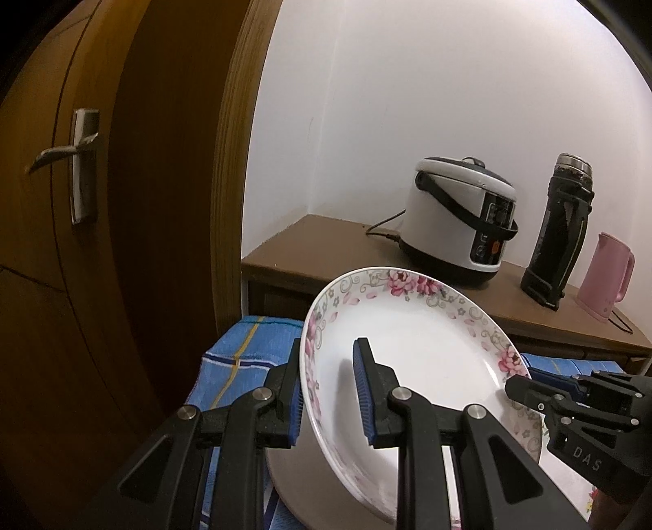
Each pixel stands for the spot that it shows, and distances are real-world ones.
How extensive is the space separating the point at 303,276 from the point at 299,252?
79mm

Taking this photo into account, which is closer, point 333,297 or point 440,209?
point 333,297

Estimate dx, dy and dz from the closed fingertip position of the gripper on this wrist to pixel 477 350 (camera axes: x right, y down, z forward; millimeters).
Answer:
(116, 19, 36)

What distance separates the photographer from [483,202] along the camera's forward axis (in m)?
0.311

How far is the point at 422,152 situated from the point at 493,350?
1.921 feet

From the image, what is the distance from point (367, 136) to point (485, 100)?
0.380 m

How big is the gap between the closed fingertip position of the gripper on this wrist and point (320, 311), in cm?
1.9

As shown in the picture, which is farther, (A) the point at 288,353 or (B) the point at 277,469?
(A) the point at 288,353

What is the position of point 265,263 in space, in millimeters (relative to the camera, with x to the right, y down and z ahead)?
(-86, -24, 340)

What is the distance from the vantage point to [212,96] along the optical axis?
179 millimetres

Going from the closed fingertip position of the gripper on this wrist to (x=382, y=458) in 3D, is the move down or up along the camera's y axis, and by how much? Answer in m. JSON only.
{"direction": "down", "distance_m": 0.051}

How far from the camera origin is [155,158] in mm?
214

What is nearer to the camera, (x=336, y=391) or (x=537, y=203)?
(x=336, y=391)

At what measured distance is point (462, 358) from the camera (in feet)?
0.530

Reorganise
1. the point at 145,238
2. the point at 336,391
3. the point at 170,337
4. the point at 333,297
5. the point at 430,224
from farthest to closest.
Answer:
the point at 430,224
the point at 170,337
the point at 145,238
the point at 333,297
the point at 336,391

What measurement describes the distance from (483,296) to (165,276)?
476 millimetres

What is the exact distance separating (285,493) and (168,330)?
0.297m

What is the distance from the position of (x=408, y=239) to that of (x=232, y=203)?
0.293m

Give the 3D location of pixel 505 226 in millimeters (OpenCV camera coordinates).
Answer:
(298, -92, 340)

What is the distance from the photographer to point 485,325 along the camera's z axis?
0.168 meters

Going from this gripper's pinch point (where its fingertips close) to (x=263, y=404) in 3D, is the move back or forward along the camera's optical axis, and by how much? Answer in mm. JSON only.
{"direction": "back", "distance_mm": 57}

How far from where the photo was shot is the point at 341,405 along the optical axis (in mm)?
111

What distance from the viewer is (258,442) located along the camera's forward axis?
0.065m

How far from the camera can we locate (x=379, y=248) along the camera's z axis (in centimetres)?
49.0

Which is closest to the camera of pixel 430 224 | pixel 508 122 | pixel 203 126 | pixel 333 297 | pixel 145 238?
pixel 333 297

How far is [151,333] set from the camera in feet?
1.082

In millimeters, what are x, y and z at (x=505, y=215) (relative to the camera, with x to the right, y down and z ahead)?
(293, -109, 330)
